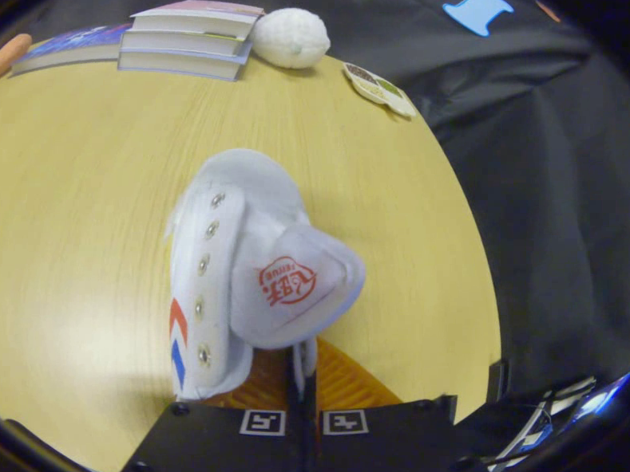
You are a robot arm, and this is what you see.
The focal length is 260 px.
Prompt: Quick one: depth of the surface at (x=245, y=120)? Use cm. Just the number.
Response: 23.5

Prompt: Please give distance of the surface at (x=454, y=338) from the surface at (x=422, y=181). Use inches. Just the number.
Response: 9.2

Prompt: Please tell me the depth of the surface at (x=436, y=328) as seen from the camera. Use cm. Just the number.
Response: 22.5

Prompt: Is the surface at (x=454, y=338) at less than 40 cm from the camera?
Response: Yes.

